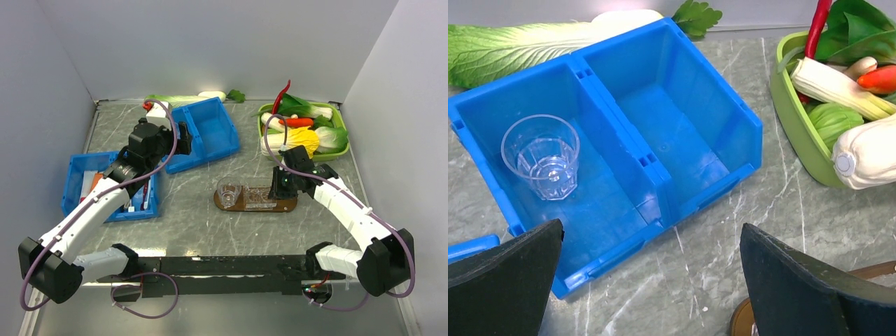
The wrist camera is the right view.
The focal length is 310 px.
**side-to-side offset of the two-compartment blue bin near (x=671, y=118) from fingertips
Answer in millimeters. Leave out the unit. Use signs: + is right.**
15

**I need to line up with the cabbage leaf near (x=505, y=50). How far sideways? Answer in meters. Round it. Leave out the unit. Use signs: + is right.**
-0.21

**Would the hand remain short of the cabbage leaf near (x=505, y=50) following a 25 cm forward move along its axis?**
yes

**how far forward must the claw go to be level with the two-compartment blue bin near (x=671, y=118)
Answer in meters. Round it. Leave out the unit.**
0.33

